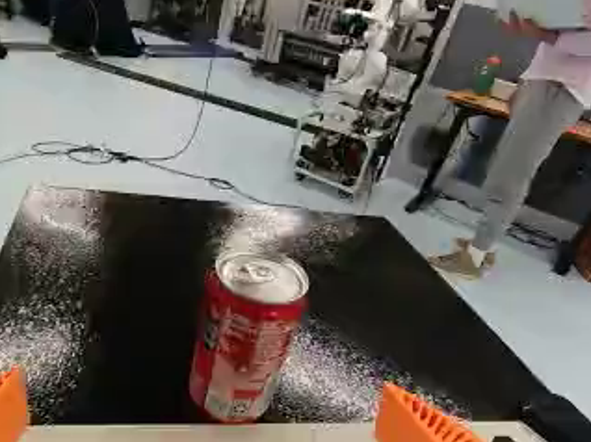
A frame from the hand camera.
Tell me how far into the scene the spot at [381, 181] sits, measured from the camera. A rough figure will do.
3.5 meters
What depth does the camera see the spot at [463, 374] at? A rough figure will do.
0.4 meters
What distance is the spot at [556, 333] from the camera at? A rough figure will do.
2.2 meters
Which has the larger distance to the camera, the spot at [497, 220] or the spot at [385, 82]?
the spot at [385, 82]
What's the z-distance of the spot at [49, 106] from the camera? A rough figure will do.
3.2 meters
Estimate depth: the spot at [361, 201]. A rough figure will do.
3.1 meters
